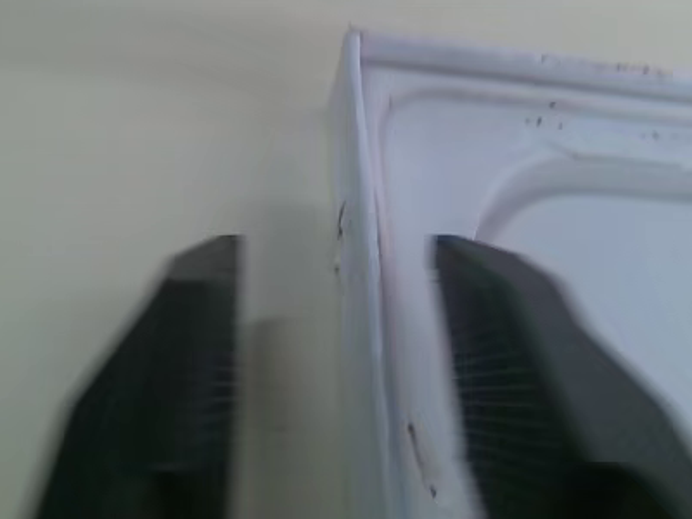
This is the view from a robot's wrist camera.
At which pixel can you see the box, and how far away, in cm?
358,319, 10.4 cm
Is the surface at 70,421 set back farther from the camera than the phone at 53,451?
This image doesn't seem to have a phone in it.
